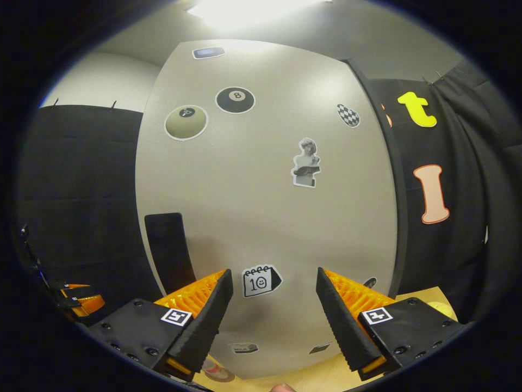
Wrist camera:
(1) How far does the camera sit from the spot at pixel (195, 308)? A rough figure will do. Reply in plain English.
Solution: The camera is 80 mm from the spot at pixel (195, 308).
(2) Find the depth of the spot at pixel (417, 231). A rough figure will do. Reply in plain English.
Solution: Around 489 mm.
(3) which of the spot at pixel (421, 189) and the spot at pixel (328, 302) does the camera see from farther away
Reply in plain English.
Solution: The spot at pixel (421, 189) is further.
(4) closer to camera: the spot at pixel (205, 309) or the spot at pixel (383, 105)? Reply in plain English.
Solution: Closer: the spot at pixel (205, 309)
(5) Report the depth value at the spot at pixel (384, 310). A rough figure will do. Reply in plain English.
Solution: It's about 55 mm away.
